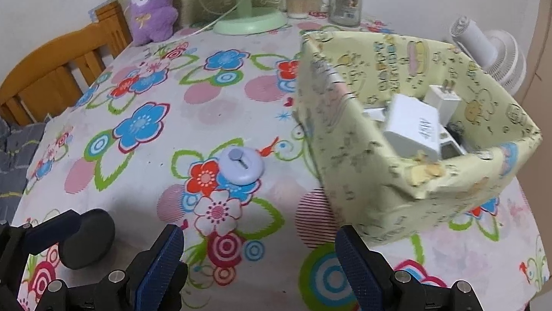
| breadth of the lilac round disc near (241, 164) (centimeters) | 3.8 |
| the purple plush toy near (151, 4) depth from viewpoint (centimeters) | 41.8 |
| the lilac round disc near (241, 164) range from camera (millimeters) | 206 |
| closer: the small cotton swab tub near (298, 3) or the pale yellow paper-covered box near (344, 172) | pale yellow paper-covered box |
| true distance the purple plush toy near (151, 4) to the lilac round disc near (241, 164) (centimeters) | 49.9 |
